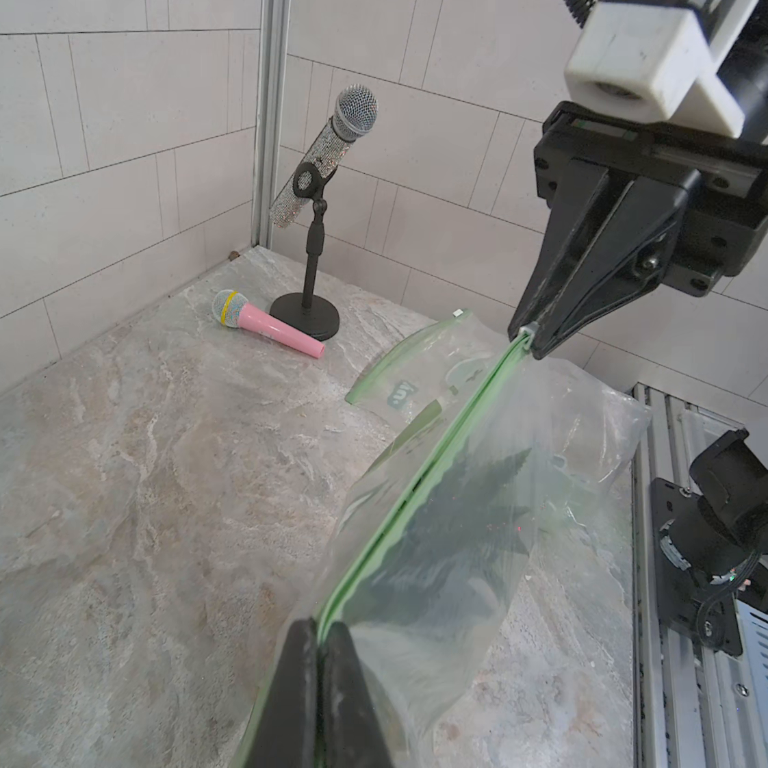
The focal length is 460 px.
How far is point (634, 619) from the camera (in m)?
0.458
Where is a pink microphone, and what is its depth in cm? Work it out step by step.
Location: (235, 313)
Edges: (214, 300), (321, 353)
Size in the image = √((321 - 214)² + (353 - 300)²) = 119 px
Actual size ≈ 17.1 cm
Distance from the camera = focal length × actual size / size in the image = 460 × 17.1 / 119 = 66.1 cm
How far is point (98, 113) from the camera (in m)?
0.525
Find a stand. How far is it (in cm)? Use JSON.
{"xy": [309, 313], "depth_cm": 72.3}
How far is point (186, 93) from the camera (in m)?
0.623
